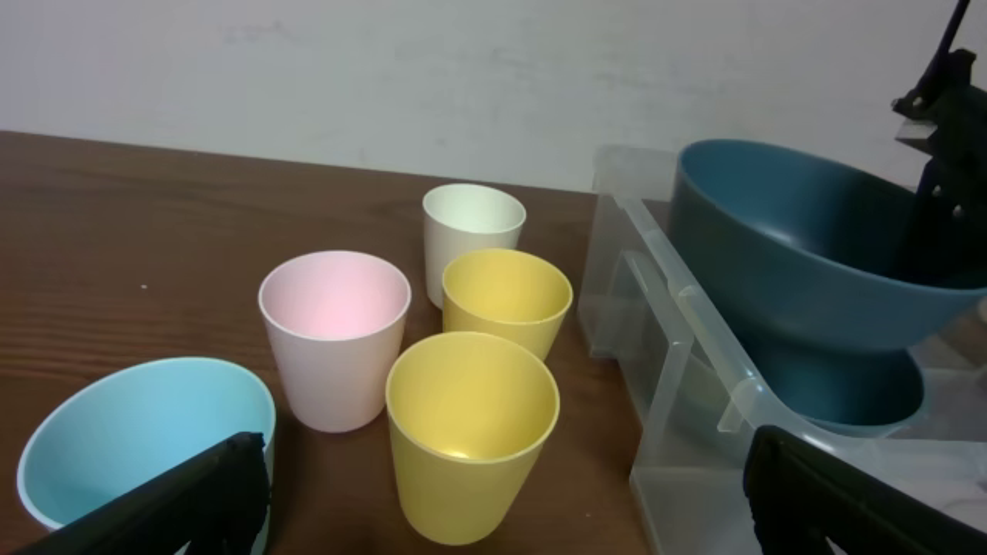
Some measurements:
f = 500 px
Input: In which lateral direction, left or right, does the white cup at x=474, y=215 sit relative to the gripper? Use a full sentence.
Output: Relative to the gripper, the white cup at x=474, y=215 is on the left.
Input: Work out how far left or right the blue cup at x=165, y=407 is from the claw. Use a full sentence.
Output: The left/right displacement of the blue cup at x=165, y=407 relative to the tool tip is 0.139 m left.
Input: The pink cup at x=333, y=298: nearer than 0.1 m to the end effector's fingertips? Yes or no?
Output: no
Input: left or right of the jaws: the container at x=704, y=400
Use a full sentence.
Output: From the hand's current position, the container at x=704, y=400 is to the right.
